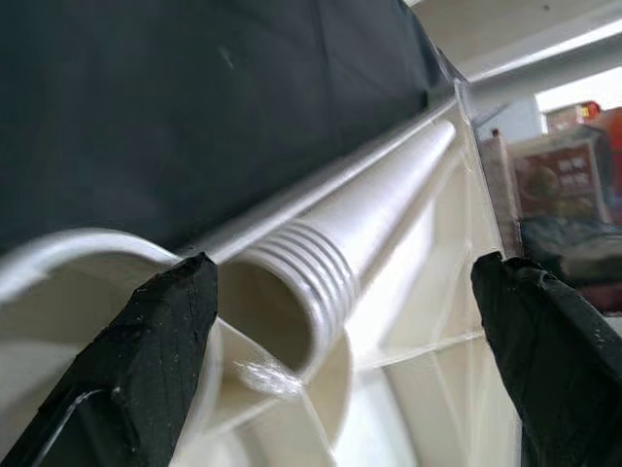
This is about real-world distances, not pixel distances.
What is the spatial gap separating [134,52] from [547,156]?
1177 mm

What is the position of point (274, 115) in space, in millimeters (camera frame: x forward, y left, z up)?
(199, 18, 56)

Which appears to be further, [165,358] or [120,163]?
[120,163]

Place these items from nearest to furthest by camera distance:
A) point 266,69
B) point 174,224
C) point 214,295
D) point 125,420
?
point 125,420, point 214,295, point 174,224, point 266,69

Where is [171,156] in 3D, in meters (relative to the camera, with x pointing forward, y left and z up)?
(0.143, 0.050, 0.026)

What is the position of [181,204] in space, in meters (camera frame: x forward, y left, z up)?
(0.142, 0.046, 0.008)

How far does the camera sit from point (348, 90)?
0.27 metres

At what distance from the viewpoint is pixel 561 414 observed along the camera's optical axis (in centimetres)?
7.0

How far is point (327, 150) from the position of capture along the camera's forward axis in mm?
233

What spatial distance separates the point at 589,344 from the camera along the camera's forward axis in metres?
0.06

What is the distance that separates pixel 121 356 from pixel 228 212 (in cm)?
10.0

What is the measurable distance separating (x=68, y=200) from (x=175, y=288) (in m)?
0.05

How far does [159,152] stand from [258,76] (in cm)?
7.7

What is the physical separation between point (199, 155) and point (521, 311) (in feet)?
0.40

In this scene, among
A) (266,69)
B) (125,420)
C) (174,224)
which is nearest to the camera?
(125,420)

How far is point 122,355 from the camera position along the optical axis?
0.06 m

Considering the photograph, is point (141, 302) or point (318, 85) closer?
point (141, 302)

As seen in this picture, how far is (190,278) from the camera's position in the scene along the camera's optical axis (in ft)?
0.28

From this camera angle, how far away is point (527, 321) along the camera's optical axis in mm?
78

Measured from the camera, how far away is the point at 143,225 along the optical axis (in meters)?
0.13

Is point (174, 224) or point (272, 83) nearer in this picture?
point (174, 224)

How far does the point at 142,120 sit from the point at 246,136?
5.2 centimetres

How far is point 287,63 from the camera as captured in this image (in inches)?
8.53
